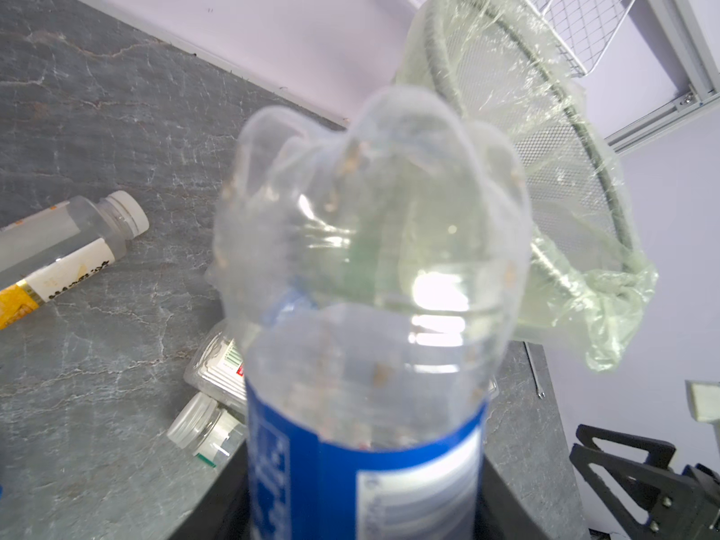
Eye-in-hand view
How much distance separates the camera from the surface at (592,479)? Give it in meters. approx. 0.256 meters
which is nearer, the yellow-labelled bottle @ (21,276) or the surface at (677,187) the yellow-labelled bottle @ (21,276)
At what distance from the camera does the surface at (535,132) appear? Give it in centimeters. approx. 33.8 centimeters
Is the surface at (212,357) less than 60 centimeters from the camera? yes
